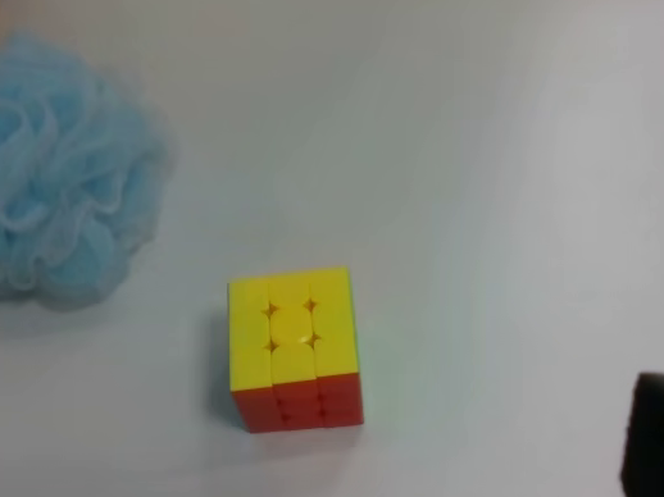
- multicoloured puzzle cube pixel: (295, 347)
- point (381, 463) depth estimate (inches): 10.6
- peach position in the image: not in frame
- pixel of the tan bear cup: no tan bear cup visible
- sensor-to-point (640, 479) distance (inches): 4.3
